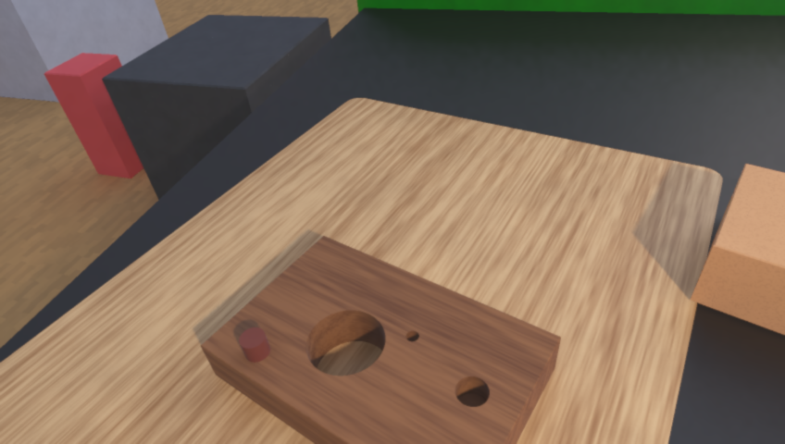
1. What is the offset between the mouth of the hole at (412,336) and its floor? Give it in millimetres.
7 mm
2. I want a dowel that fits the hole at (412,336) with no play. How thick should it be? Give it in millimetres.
8 mm
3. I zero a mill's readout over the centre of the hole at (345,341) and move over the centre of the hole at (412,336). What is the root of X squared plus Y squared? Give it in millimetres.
40 mm
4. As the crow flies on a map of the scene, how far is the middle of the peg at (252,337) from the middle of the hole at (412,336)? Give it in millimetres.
93 mm
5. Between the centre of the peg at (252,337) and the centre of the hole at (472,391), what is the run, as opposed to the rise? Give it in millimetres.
128 mm
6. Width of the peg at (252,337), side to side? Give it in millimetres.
15 mm
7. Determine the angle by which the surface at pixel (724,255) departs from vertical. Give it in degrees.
0°
